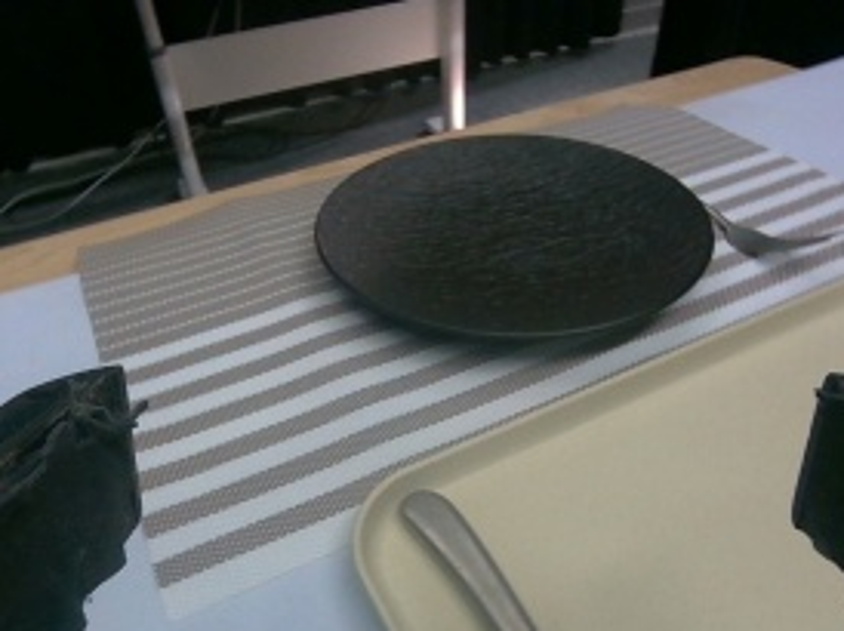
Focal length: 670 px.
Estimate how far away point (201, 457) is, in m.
0.274
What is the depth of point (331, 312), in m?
0.343
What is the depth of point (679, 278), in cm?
31.3
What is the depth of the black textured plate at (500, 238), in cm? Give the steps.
Actual size: about 20.2 cm
Edges: (315, 237), (710, 237)
Size in pixels = 710 - 315 = 395 px
Distance from the camera = focal length * actual size / size in pixels = 670 * 20.2 / 395 = 34.3 cm
